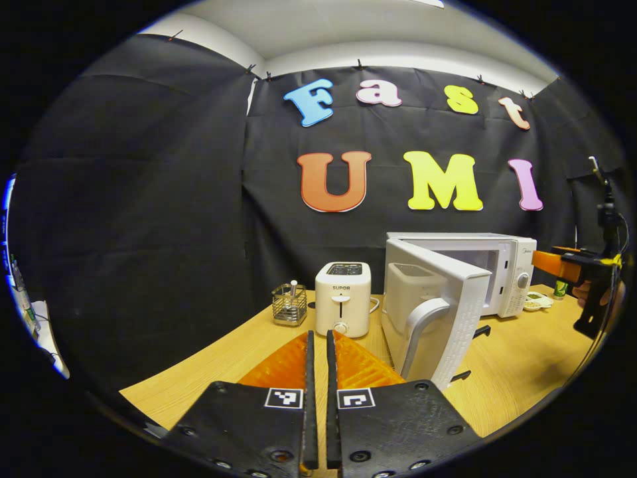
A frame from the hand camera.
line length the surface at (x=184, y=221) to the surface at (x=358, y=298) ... 25.5 inches.
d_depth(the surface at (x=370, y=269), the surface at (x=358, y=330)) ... 15.7 inches.
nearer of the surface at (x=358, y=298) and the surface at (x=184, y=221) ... The surface at (x=358, y=298).
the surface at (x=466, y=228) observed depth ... 28.0 inches.
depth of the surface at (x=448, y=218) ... 29.0 inches.
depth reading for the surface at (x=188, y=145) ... 24.7 inches.
